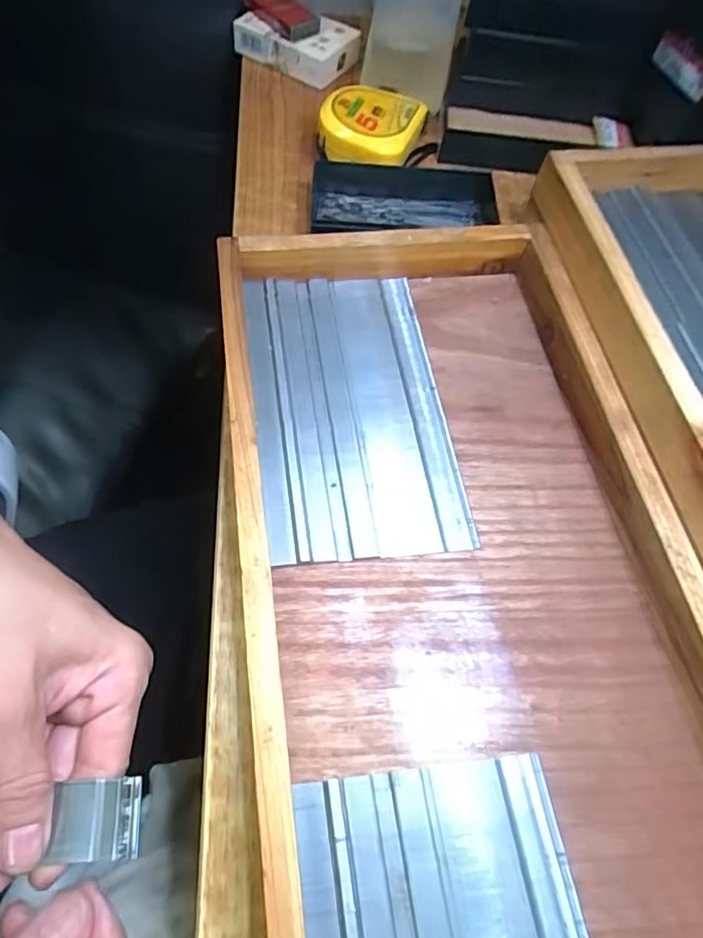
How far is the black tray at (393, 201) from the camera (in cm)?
39.5
